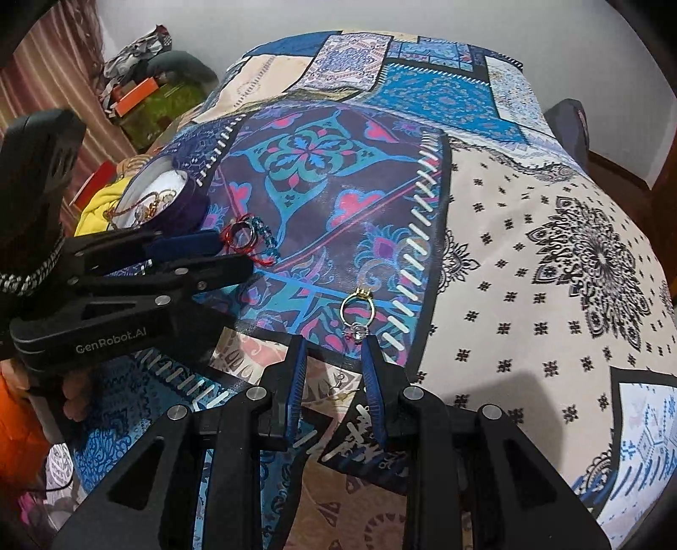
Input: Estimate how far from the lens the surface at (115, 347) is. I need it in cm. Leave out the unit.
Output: 7.2
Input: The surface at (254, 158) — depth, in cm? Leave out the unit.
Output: 19.6
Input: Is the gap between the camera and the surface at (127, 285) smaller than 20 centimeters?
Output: Yep.
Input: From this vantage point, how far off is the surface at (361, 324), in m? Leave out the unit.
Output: 0.140
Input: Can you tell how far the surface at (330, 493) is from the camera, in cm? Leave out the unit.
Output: 8.7
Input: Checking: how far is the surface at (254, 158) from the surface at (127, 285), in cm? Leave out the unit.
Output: 15.1
